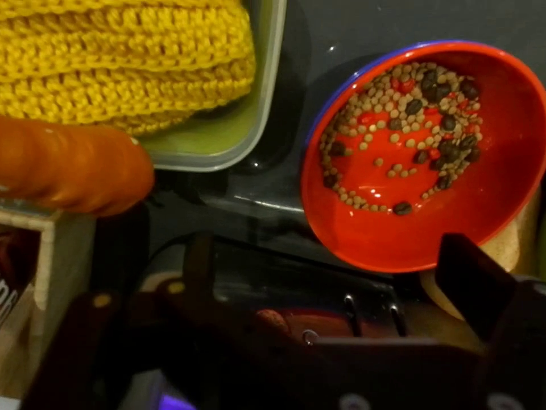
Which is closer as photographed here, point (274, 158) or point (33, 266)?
point (33, 266)

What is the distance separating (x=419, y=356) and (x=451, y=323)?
22.8 centimetres

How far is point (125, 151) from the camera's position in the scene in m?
0.163

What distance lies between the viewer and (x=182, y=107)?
201 mm

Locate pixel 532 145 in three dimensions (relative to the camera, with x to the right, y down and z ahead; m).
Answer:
(0.147, -0.034, 0.245)

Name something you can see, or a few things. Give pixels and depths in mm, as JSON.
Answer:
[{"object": "red bowl", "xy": [512, 148], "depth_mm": 259}, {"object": "plastic tub", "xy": [221, 140], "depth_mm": 221}]

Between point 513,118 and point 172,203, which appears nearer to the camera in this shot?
point 513,118

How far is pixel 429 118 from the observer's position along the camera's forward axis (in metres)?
0.265

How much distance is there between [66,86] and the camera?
0.183 meters

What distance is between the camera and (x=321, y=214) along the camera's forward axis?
0.268m

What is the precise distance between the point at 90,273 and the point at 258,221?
137 millimetres

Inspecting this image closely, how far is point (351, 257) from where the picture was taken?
26.8 centimetres

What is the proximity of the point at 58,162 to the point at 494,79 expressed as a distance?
0.727 feet

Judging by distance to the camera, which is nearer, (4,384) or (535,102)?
(535,102)

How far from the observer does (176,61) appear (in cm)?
18.1

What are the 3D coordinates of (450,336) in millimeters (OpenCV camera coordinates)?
(118, 88, 286)

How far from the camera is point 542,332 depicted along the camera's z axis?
0.308 ft
